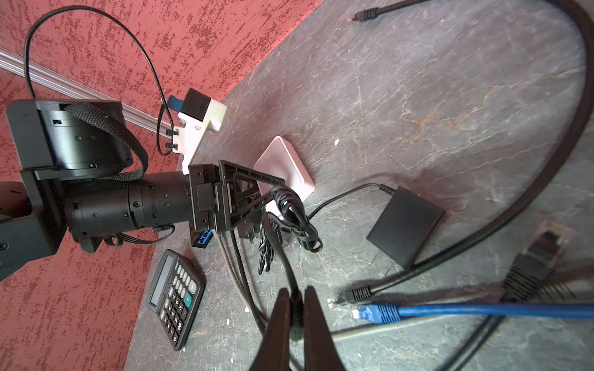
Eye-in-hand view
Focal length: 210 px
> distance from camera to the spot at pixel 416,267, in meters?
It's 0.163 meters away.
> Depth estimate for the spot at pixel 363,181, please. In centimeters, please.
It's about 21.8 centimeters away.
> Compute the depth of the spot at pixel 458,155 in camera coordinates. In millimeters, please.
The spot at pixel 458,155 sits about 166 millimeters away.
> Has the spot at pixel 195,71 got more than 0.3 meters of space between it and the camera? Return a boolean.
true
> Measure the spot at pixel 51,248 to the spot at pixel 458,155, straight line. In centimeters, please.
Looks like 34.1 centimeters.
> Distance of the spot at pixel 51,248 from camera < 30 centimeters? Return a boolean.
true
